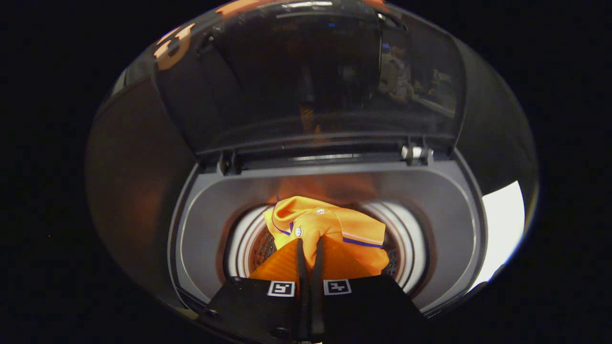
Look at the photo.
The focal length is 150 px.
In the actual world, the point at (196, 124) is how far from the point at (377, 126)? 25.1 cm
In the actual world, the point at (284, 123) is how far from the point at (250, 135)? 5.1 cm
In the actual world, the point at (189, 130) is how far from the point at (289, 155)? 17.2 cm
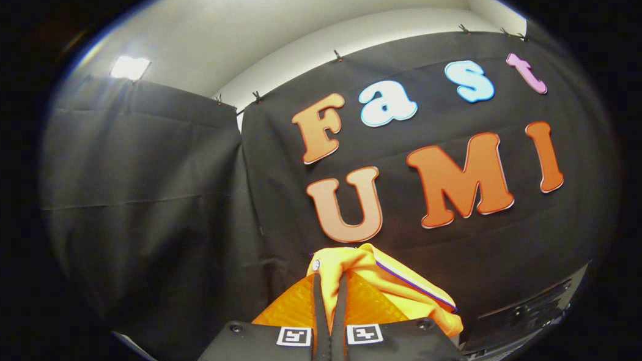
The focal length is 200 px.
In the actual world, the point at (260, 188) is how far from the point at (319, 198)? 29.6 cm
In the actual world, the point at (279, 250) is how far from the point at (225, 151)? 58.5 cm
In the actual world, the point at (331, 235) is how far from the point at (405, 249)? 31.2 cm
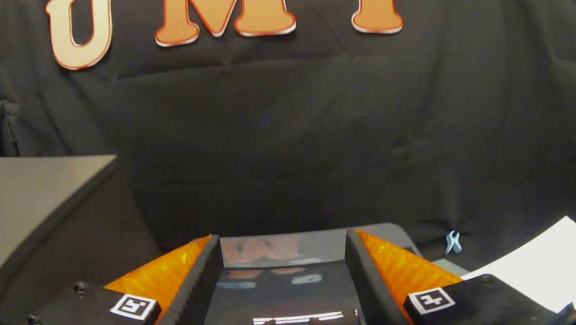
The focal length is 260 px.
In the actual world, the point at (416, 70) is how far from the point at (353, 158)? 36.0 cm
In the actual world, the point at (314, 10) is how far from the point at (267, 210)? 67.7 cm
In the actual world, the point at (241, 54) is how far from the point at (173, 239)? 75.5 cm
